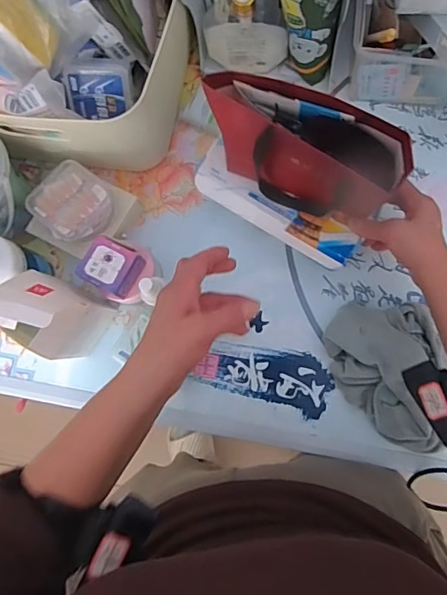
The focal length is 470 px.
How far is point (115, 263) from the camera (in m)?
0.459
